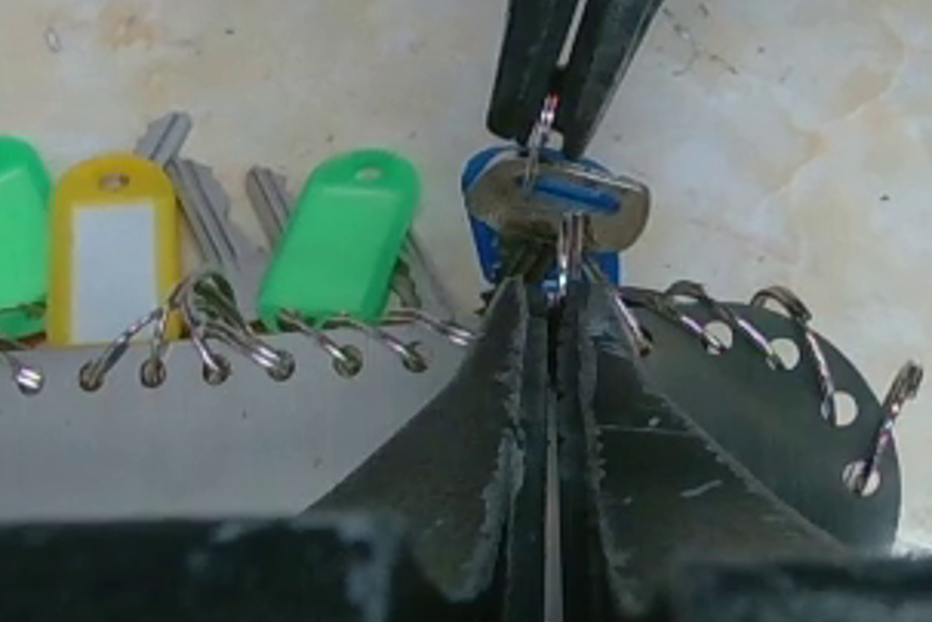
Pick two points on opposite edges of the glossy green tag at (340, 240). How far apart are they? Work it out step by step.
Actual span ~ 2.0 cm
Edges: (291, 225), (394, 258)
Apparent span = sqrt((394 - 291)**2 + (258 - 225)**2) = 108 px
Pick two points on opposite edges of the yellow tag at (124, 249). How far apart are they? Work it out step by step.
Actual span ~ 2.2 cm
Edges: (53, 249), (176, 249)
Apparent span = 176 - 53 = 123 px
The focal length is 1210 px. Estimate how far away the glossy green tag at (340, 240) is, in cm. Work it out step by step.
Distance from the camera = focal length * actual span / apparent span = 1210 * 2.0 / 108 = 22.4 cm
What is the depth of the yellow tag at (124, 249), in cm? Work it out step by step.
Distance from the camera = focal length * actual span / apparent span = 1210 * 2.2 / 123 = 21.6 cm
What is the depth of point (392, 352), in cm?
16.4
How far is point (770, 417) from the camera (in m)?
0.15
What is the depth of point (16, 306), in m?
0.21
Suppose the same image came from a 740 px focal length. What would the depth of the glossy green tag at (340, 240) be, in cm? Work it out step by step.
Distance from the camera = focal length * actual span / apparent span = 740 * 2.0 / 108 = 13.7 cm
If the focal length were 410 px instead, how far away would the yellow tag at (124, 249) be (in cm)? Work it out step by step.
Distance from the camera = focal length * actual span / apparent span = 410 * 2.2 / 123 = 7.3 cm
